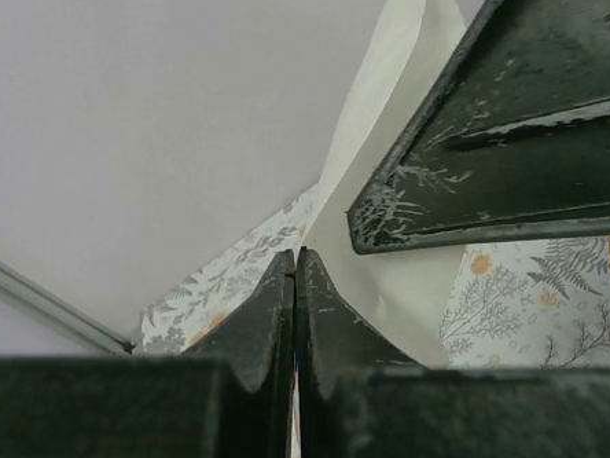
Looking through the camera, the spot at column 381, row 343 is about 8.8 centimetres away.
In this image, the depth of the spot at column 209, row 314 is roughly 76.0 centimetres.
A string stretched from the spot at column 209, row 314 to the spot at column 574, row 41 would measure 69.8 centimetres.
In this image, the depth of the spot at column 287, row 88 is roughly 70.3 centimetres.
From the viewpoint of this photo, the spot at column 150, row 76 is 62.9 centimetres away.
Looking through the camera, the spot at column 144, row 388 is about 3.5 centimetres away.
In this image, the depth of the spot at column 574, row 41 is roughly 10.6 centimetres.
